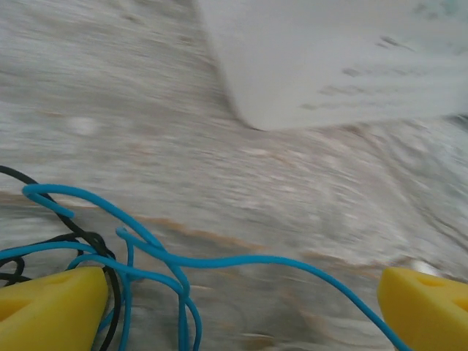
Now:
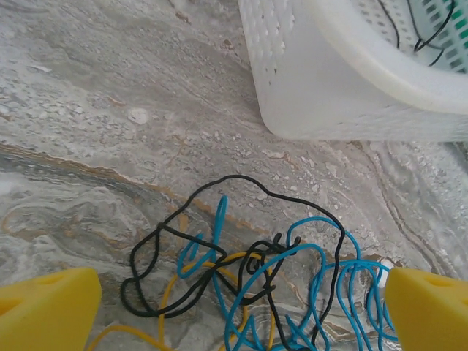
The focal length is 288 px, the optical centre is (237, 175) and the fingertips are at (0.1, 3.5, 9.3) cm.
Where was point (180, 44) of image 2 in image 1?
[129, 45]
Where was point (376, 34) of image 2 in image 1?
out of view
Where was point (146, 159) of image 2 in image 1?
[93, 175]
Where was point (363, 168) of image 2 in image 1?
[368, 156]
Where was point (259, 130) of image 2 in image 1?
[237, 127]
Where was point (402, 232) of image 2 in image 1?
[431, 224]
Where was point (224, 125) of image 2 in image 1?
[191, 126]
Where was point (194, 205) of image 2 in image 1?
[163, 225]
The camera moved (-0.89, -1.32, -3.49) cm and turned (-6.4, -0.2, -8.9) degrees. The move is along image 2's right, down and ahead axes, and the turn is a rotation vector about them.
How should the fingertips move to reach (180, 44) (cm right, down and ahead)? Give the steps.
Same point in image 1: (129, 45)
Lens distortion: small
With the camera's turn undone = (129, 45) rotated by (6.4, 0.2, 8.9) degrees = (149, -12)
Parallax in y = -12 - 44 = -56 px
Pixels from centre = -12 - 175 = -187 px
Depth = (focal length × move down - pixels from centre × move ahead) / parallax = (288 × (-1.32) - (-187) × (-3.49)) / (-56) = (-380.16 - 652.63) / (-56) = -1032.79 / (-56) = 18.4 cm
Right of the camera = (x - centre x) × depth / focal length = (180 - 237) × 18.4 / 288 = -3.6 cm
Down from the camera = (y - centre y) × depth / focal length = (44 - 175) × 18.4 / 288 = -8.4 cm
From the fingertips = (right, down, depth) - fingertips = (-3.6, -8.4, 18.4) - (0.1, 3.5, 9.3) = (-3.7, -11.9, 9.1) cm
Would the fingertips close on that exact spot? no
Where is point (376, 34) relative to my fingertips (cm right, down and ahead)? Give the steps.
Same point in image 1: out of view, so can't triangulate
Depth by eye ≈ 7.5 cm
Right of the camera = (x - centre x) × depth / focal length = (376 - 237) × 7.5 / 288 = 3.6 cm
Down from the camera = (y - centre y) × depth / focal length = (34 - 175) × 7.5 / 288 = -3.7 cm
From the fingertips = (right, down, depth) - fingertips = (3.6, -3.7, 7.5) - (0.1, 3.5, 9.3) = (3.5, -7.2, -1.8) cm
Would the fingertips close on that exact spot? no
